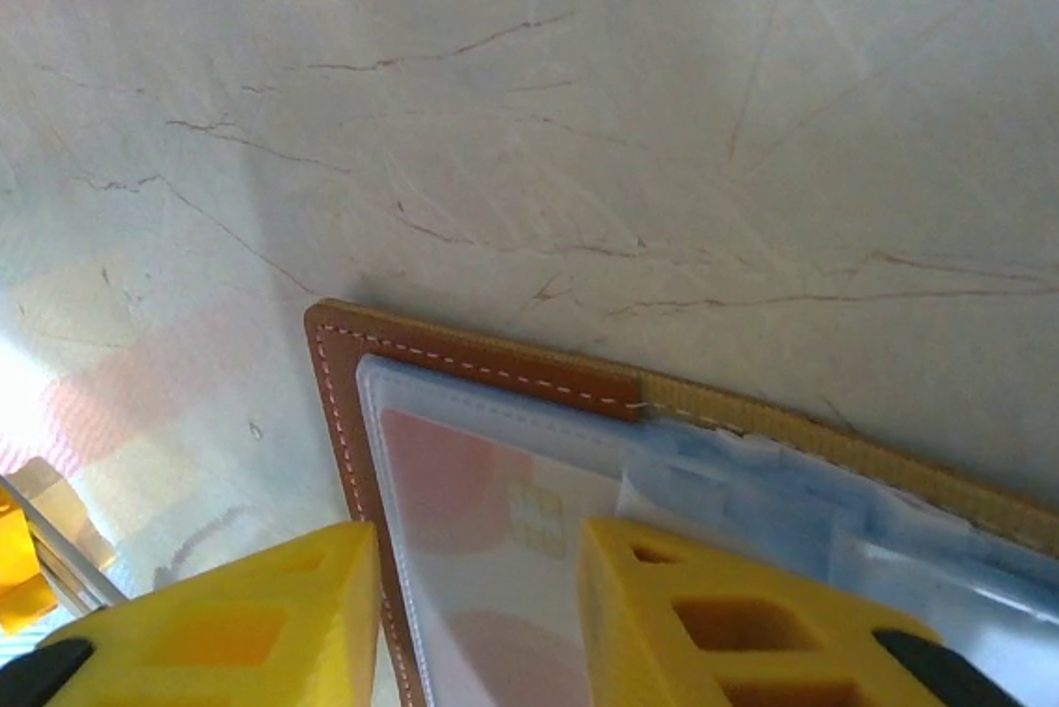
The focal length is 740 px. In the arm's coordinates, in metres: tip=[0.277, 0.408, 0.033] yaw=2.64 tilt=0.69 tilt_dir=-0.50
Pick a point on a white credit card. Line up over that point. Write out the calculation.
White credit card: at (502, 534)
Spot straight below the gripper: (533, 505)
Error right in the image ~ -0.005 m
Error up in the image ~ -0.009 m
Image right, in the arm's axes = (cos(yaw), sin(yaw)) = (cos(2.64), sin(2.64)) = (-0.877, 0.481)
Image up, in the arm's axes = (-sin(yaw), cos(yaw)) = (-0.481, -0.877)
Move = error right * image right + error up * image up = -0.005 * (-0.877, 0.481) + (-0.009) * (-0.481, -0.877) = (0.009, 0.005) m
Target = tip + move = (0.277, 0.408) + (0.009, 0.005) = (0.286, 0.413) m
Distance to move = sqrt(0.009**2 + 0.005**2) = 0.010 m
Lined up before the move (within 0.02 m)? 0.010 < 0.02, so yes
